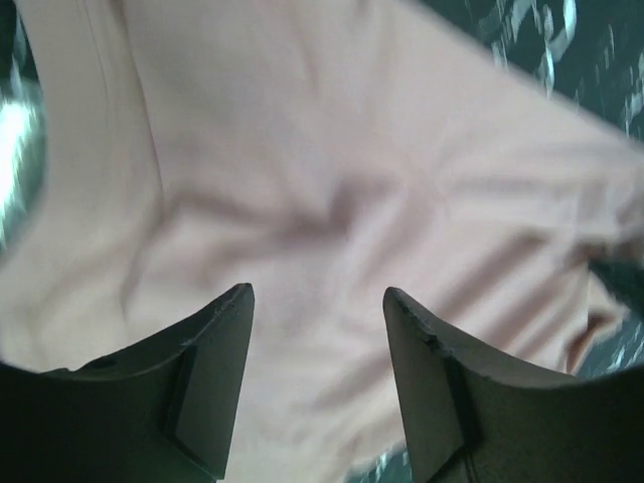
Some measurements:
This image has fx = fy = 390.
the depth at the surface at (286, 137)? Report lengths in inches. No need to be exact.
Roughly 8 inches
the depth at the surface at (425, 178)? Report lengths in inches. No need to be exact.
Roughly 10 inches
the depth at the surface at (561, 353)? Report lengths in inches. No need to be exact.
Roughly 19 inches
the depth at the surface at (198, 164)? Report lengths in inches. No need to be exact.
Roughly 8 inches
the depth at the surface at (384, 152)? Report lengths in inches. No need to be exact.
Roughly 10 inches
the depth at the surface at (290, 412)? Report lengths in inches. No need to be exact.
Roughly 12 inches
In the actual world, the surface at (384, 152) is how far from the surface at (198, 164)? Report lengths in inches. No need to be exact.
Roughly 4 inches
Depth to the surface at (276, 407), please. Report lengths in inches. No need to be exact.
Roughly 11 inches
